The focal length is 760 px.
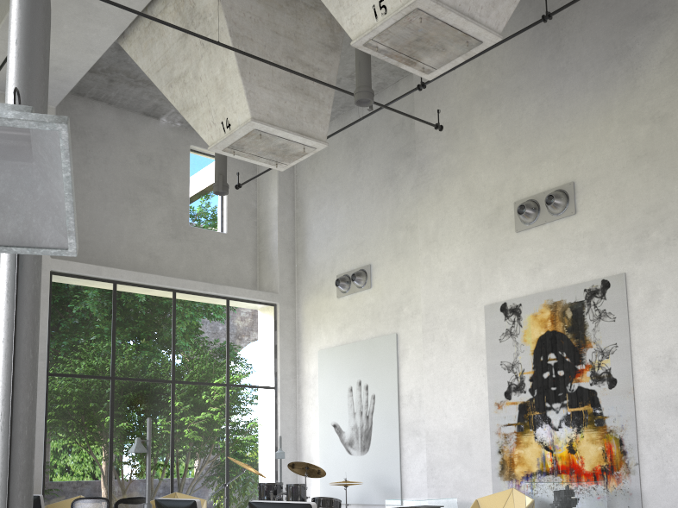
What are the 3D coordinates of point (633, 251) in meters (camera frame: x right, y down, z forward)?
(3.72, -0.04, 9.50)

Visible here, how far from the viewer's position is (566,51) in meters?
11.0

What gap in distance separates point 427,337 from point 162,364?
74.3 feet

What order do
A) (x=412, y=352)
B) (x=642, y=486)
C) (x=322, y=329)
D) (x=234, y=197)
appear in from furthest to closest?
(x=234, y=197) > (x=322, y=329) > (x=412, y=352) > (x=642, y=486)

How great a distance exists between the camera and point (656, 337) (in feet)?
29.6

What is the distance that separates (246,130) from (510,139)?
399 centimetres

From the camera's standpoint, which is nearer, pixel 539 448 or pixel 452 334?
pixel 539 448

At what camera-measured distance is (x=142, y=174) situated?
15505 millimetres

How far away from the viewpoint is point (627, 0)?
33.8 feet

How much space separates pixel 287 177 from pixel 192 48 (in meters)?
6.26

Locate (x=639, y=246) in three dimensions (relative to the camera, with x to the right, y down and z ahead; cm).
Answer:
(377, -10, 945)

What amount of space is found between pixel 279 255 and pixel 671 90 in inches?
343

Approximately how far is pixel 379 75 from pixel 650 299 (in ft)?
23.4

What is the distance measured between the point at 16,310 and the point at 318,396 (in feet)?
46.5

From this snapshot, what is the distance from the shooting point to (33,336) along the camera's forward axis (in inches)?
40.0

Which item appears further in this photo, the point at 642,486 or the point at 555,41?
the point at 555,41

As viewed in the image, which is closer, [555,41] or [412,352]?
[555,41]

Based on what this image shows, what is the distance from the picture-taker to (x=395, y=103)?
14526 millimetres

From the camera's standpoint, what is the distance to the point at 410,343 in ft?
43.0

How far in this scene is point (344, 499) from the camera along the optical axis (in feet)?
45.1

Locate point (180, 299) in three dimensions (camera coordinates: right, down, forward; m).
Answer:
(-7.23, 2.12, 35.14)

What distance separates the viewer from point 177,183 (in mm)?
15936

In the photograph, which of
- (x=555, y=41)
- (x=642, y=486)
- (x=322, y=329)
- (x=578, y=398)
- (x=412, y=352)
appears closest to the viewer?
(x=642, y=486)
